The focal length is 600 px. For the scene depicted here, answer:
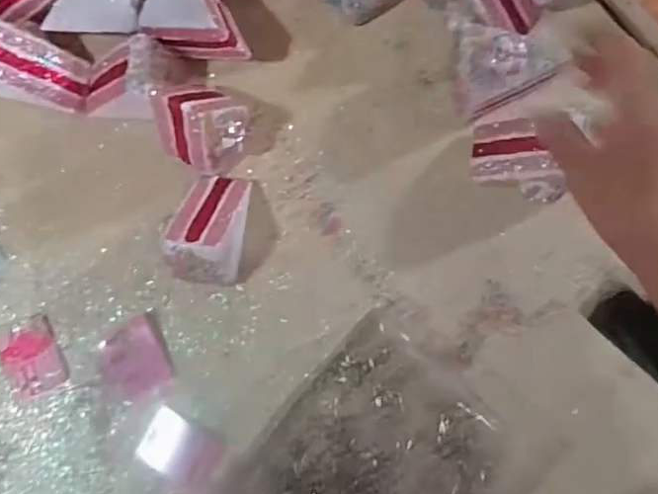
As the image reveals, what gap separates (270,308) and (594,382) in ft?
0.89

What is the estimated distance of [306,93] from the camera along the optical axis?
1.714 feet

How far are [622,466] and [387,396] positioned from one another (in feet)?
0.63

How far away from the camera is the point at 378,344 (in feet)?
1.63

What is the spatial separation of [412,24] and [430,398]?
1.059 ft

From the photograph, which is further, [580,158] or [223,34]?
[223,34]

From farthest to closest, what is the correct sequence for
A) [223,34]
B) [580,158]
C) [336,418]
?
[336,418], [223,34], [580,158]

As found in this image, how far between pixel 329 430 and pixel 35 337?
0.27m

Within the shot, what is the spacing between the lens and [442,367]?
19.49 inches

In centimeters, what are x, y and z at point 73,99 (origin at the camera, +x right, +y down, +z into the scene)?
(-23.0, -13.3, 52.6)

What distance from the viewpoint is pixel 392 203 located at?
1.671 ft

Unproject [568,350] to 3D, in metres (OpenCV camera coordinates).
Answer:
(0.195, 0.084, 0.494)

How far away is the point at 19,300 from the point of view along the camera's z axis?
0.52 metres

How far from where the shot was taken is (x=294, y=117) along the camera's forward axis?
1.707ft

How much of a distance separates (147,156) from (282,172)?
0.405 ft

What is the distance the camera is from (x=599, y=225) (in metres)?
0.36

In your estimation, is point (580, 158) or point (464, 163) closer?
point (580, 158)

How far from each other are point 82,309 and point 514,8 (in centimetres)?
45.1

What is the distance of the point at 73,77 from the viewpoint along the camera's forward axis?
0.53m

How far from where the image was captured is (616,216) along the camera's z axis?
13.73 inches

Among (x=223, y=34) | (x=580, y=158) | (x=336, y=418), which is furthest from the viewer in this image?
(x=336, y=418)

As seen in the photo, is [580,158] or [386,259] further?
[386,259]

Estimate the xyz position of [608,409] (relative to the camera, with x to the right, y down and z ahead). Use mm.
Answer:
(222, 129, 485)
